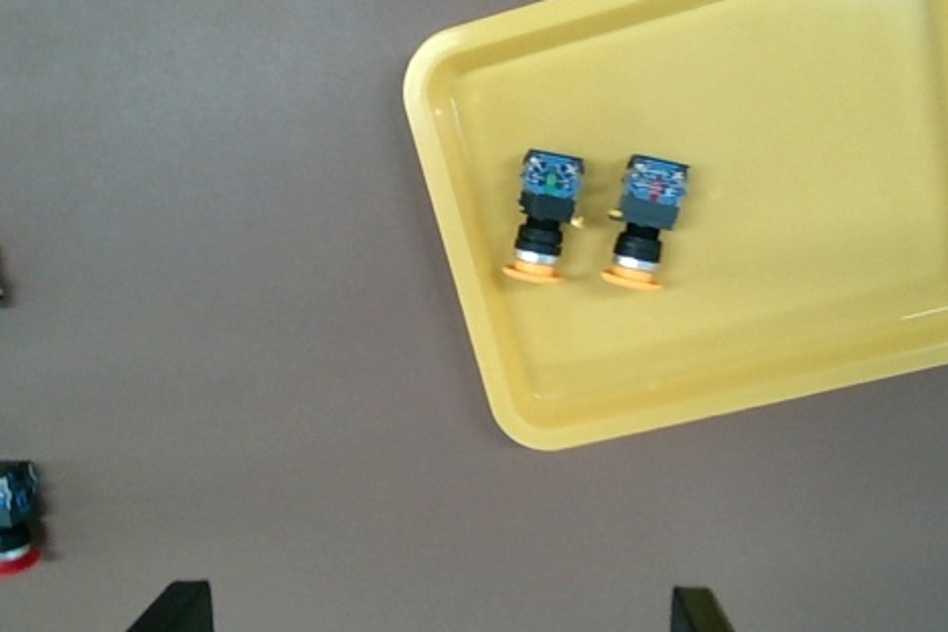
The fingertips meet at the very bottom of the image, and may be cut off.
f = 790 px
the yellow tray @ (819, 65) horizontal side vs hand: Right.
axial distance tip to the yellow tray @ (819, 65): 0.317m.
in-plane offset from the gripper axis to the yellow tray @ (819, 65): 0.200m to the right / 0.175m up.
